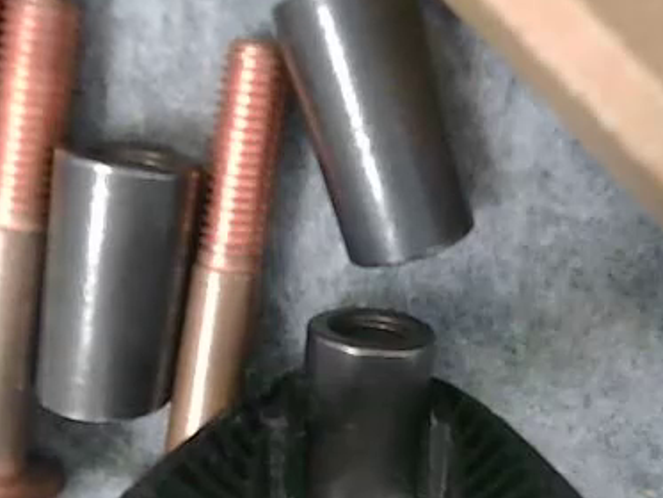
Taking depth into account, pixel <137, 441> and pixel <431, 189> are 2.6 inches apart.
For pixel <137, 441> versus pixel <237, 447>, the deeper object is pixel <137, 441>.
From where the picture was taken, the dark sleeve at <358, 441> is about 4.4 inches away.
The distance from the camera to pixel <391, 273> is 5.0 inches.
